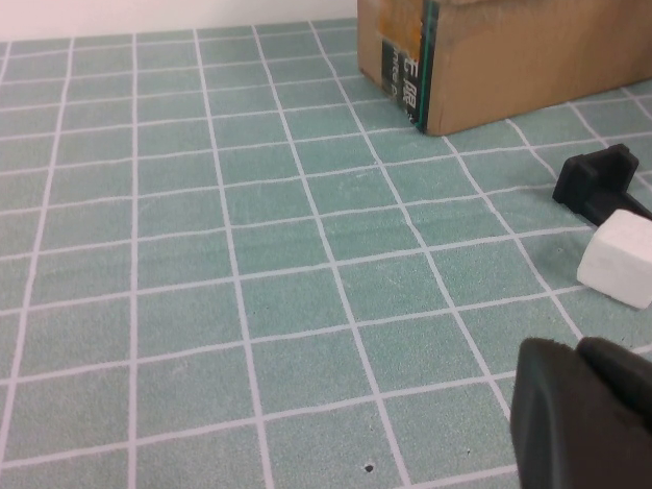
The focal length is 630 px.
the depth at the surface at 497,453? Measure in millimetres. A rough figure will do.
Roughly 238 mm.

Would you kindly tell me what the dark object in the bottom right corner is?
The robot's gripper fingers.

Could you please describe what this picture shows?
A green surface with a grid of pale lines has a brown box at the top right, a black object and a white block at the right, and dark gripper fingers at the bottom right.

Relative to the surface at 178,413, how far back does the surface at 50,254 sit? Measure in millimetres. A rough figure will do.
Roughly 69 mm farther from the camera.

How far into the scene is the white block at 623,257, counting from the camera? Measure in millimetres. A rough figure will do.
It's roughly 283 mm from the lens.

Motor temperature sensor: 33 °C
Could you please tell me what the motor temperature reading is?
The motor temperature reading is 33 °C.

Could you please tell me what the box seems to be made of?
Cardboard.

